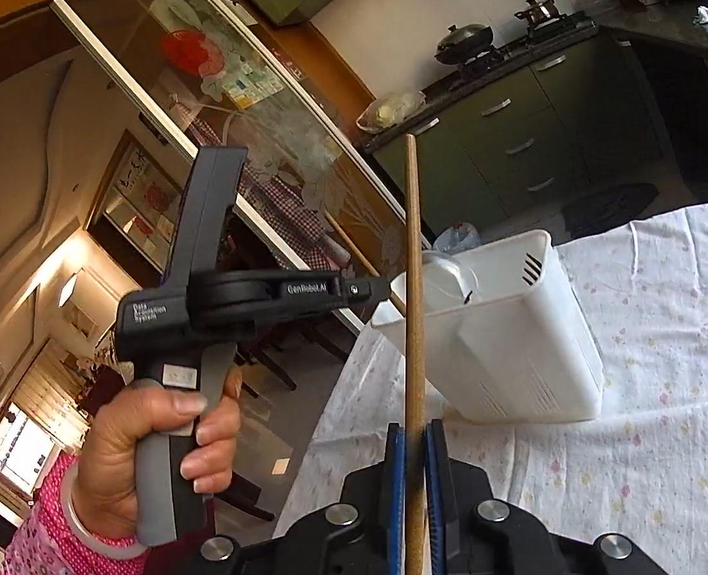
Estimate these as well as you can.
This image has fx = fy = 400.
In this image, the depth of the surface at 272,376 is roughly 9.0 feet.
In camera coordinates, the surface at 179,107 has a depth of 3.8 feet.
Ranking the surface at 250,491 and the surface at 298,384 by depth, the farther comes out as the surface at 298,384.
Between the surface at 277,439 and the surface at 642,88, the one that lies farther from the camera is the surface at 277,439.
The surface at 381,114 sits 6.0 feet from the camera.
